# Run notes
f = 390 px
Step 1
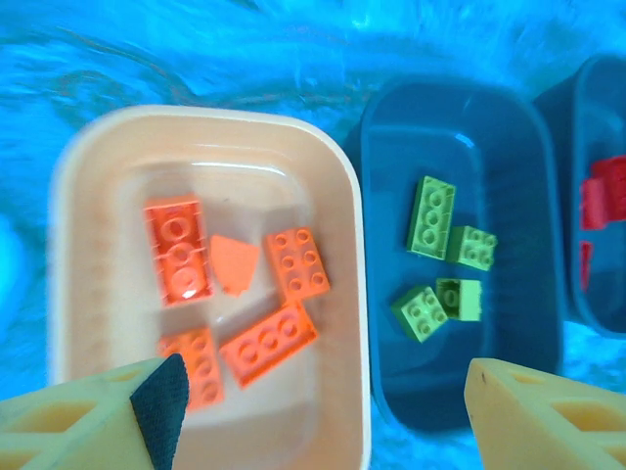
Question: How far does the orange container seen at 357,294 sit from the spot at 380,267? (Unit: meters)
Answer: Straight line: 0.081 meters.

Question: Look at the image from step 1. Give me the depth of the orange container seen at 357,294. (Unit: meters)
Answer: Approximately 0.232 meters.

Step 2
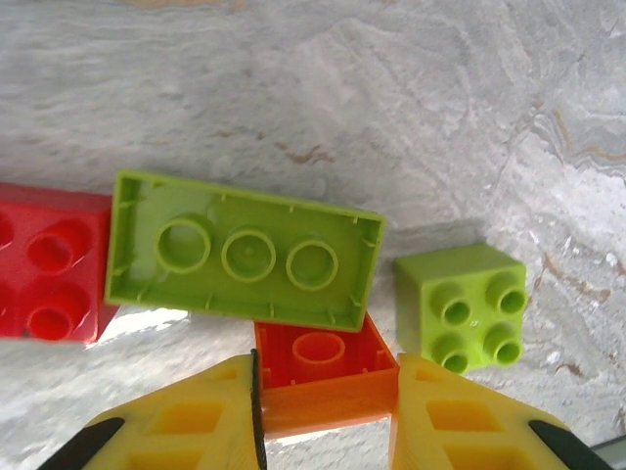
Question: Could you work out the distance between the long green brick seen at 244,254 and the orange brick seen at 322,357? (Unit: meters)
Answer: About 0.030 meters apart.

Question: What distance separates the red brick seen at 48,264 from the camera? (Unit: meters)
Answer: Looks like 0.082 meters.

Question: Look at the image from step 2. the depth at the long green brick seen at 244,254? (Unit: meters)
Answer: About 0.090 meters from the camera.

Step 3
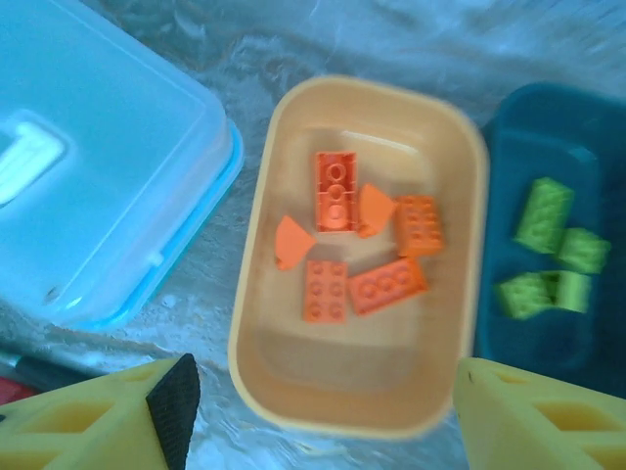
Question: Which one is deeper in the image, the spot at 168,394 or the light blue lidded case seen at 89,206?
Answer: The light blue lidded case seen at 89,206 is deeper.

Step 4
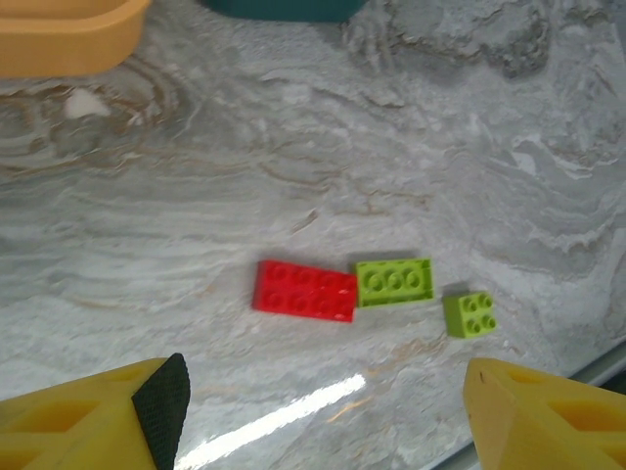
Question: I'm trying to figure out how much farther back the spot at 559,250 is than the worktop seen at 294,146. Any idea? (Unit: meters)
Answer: 0.101 meters farther.

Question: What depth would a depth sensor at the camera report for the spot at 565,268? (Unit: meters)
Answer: The spot at 565,268 sits about 0.369 meters away.

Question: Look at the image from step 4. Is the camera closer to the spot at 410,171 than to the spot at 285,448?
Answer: No

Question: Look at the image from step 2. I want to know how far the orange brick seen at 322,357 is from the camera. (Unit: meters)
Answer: Depth: 0.090 meters.

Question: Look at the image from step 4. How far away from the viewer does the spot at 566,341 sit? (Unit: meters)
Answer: Depth: 0.358 meters.

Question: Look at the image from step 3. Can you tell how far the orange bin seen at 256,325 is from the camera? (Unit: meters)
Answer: About 0.306 meters.

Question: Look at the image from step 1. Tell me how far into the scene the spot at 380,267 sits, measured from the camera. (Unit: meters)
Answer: That's 0.309 meters.

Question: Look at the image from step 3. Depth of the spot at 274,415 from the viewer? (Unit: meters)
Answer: Somewhere near 0.243 meters.

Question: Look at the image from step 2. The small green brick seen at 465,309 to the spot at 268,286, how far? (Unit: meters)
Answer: Estimated: 0.052 meters.

